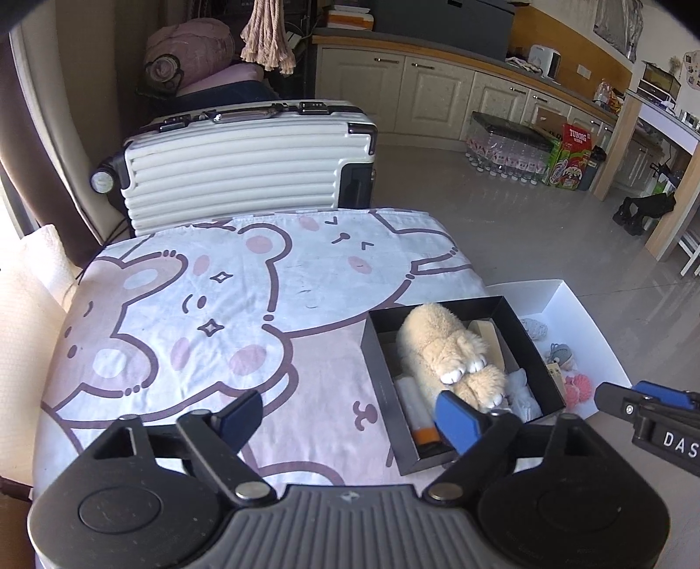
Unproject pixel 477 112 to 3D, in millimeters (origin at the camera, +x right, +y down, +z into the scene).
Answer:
(613, -992, 1244)

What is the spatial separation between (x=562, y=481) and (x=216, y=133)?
0.590 m

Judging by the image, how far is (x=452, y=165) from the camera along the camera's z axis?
1.298 metres

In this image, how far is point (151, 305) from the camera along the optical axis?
1.438ft

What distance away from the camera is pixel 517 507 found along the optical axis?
0.051 meters

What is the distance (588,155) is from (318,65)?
1429 millimetres

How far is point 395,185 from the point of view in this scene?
3.603 feet

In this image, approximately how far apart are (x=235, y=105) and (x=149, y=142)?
22.0 cm

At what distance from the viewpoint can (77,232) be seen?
456 millimetres

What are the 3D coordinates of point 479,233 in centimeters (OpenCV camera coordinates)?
(41.4, -27.8, 95.8)

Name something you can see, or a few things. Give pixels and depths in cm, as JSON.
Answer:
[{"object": "orange-capped tube", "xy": [416, 407], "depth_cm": 32.8}, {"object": "tan plush toy", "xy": [442, 346], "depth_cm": 33.8}, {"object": "bear-print blanket", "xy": [197, 307], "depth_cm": 44.2}, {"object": "white suitcase", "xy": [245, 175], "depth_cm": 52.2}, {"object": "black box", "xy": [376, 377], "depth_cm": 36.3}]

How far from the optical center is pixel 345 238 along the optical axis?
569 mm

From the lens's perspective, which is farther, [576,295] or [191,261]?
[576,295]

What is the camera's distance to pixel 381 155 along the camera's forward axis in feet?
4.160

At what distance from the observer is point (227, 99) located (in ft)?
1.871

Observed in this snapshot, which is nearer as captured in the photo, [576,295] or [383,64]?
[576,295]

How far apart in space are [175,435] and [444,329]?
0.311 meters

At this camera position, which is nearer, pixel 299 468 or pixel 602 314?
pixel 299 468
